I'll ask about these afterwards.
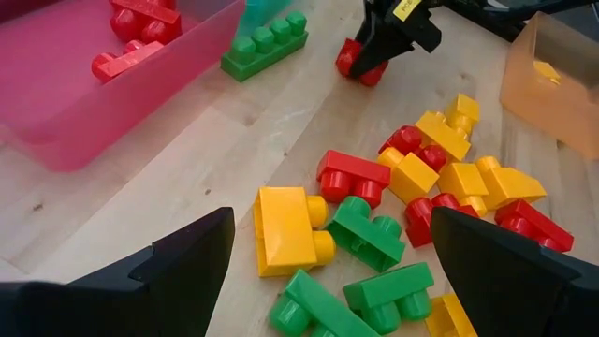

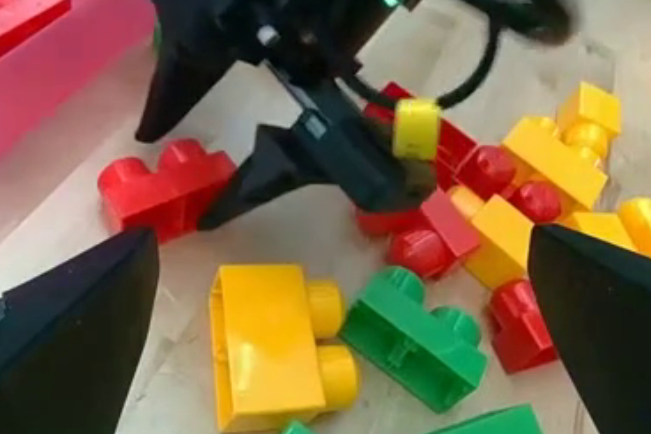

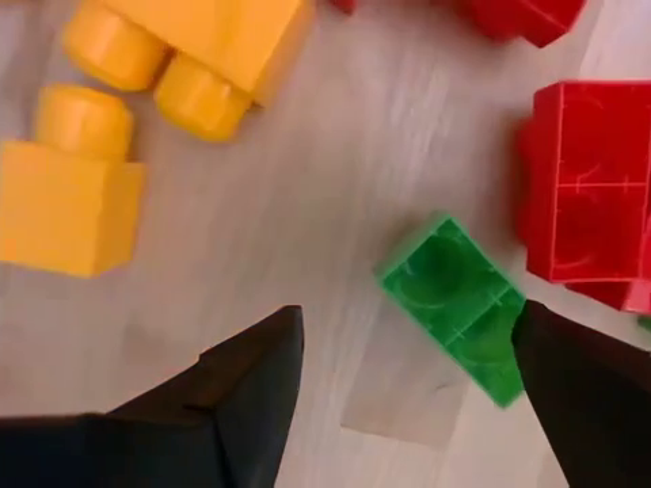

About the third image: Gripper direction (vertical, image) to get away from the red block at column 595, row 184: down.
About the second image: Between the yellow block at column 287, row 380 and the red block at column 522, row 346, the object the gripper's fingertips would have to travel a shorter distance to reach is the yellow block.
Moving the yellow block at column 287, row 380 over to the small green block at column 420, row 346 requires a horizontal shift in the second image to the right.
